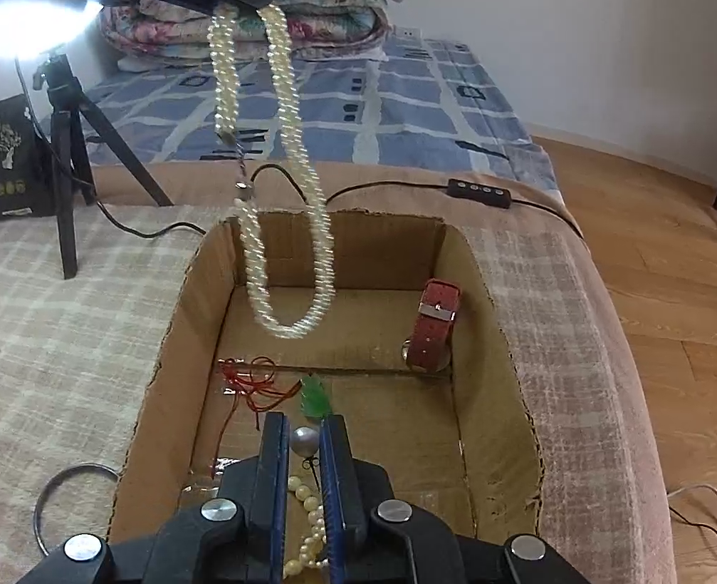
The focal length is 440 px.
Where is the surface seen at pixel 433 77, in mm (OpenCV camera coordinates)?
(180, -478, 893)

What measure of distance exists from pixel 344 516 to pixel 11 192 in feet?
1.740

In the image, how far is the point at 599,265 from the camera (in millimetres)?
942

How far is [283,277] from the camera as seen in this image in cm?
32.6

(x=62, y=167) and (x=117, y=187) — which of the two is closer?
(x=62, y=167)

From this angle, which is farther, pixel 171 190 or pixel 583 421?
pixel 171 190

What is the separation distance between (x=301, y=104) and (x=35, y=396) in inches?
24.57

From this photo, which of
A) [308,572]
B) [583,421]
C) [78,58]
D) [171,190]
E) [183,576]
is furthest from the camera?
[78,58]

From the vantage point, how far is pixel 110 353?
0.276m

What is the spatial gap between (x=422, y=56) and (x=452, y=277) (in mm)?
982

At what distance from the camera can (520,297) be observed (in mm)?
337

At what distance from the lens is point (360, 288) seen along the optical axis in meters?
0.332

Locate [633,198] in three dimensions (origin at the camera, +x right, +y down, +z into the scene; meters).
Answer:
(0.921, -0.310, 1.224)

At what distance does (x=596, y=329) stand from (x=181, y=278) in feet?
1.098

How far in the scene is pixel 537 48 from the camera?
1.277 m

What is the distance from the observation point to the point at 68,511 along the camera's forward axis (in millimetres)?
187

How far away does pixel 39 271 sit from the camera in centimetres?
34.0
